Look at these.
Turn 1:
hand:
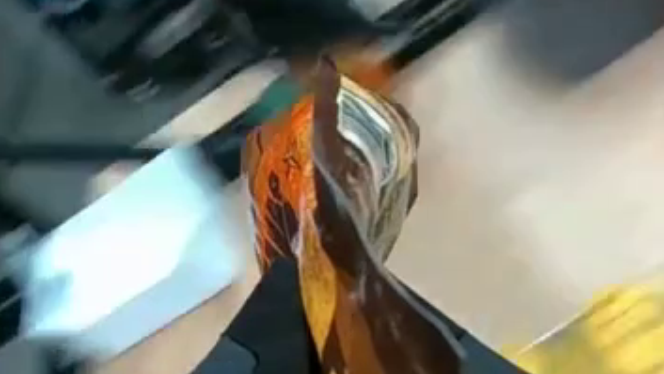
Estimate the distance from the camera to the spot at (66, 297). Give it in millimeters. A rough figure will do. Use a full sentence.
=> The camera's distance to the spot at (66, 297) comes out to 596 millimeters.
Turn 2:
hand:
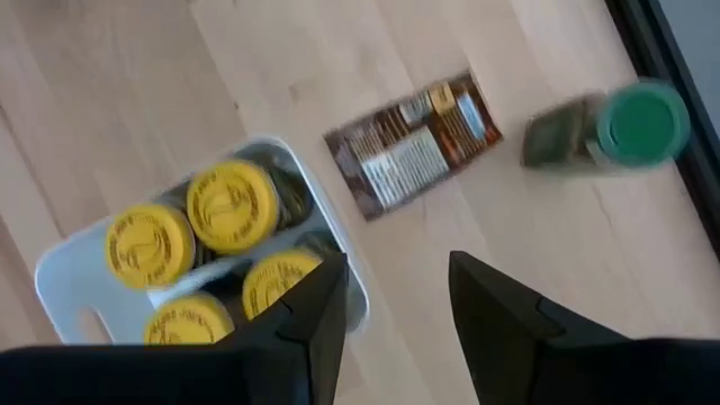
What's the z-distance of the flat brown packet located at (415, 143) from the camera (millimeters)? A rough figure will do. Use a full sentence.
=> The depth at the flat brown packet located at (415, 143) is 294 millimeters.
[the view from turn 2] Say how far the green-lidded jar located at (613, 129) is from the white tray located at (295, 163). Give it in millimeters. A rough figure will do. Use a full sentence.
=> The green-lidded jar located at (613, 129) and the white tray located at (295, 163) sit about 177 millimeters from each other.
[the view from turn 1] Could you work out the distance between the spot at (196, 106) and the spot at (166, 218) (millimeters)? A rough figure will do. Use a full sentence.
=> A straight line from the spot at (196, 106) to the spot at (166, 218) would be 212 millimeters long.
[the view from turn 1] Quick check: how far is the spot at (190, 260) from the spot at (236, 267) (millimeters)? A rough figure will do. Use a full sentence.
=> Between the spot at (190, 260) and the spot at (236, 267), the distance is 55 millimeters.
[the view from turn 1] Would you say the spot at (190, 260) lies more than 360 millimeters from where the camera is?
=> yes
